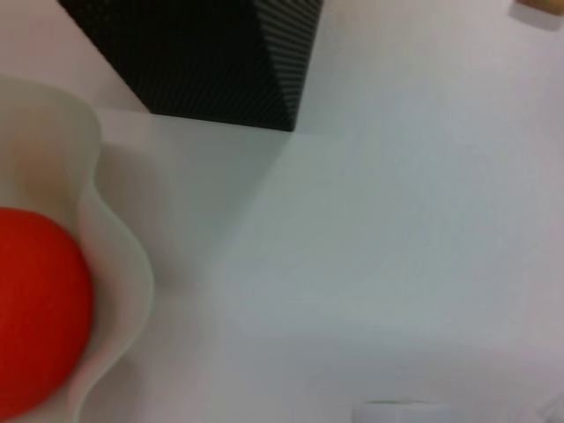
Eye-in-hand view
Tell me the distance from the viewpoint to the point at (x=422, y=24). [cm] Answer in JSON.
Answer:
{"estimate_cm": 24.9}
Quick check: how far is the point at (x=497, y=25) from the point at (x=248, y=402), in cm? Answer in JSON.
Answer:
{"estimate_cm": 19.5}
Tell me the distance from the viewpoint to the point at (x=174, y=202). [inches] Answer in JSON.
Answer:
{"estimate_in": 9.6}
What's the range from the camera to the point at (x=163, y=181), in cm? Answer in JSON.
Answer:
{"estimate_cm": 24.8}
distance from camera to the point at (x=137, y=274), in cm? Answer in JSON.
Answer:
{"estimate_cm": 19.4}
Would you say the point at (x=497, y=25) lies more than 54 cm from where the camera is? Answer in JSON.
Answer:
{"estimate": false}
